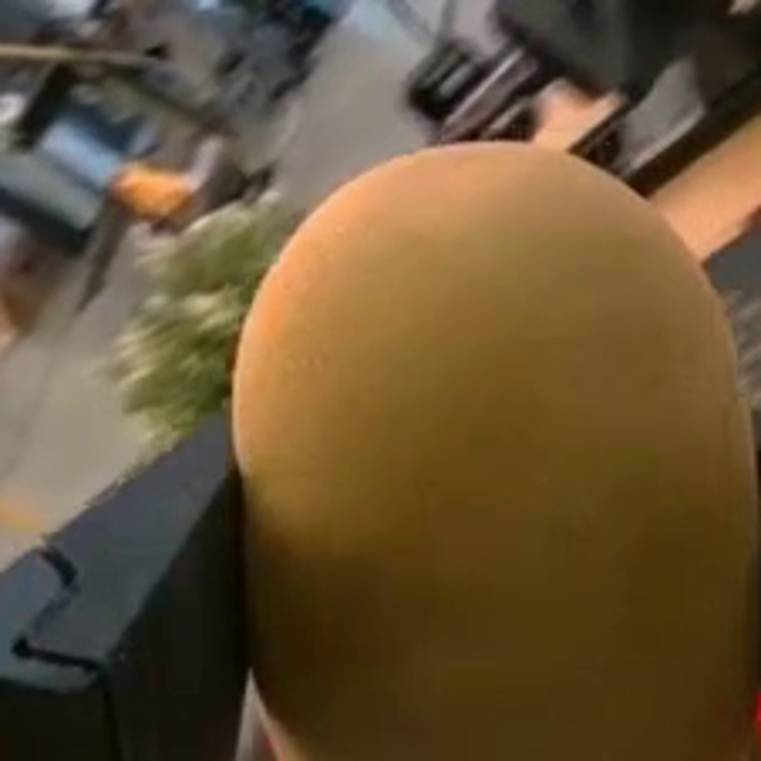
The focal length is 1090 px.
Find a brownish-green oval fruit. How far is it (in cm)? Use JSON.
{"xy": [503, 523], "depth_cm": 8.4}
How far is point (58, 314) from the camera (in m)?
5.42
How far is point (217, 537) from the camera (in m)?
0.08
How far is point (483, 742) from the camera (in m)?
0.09
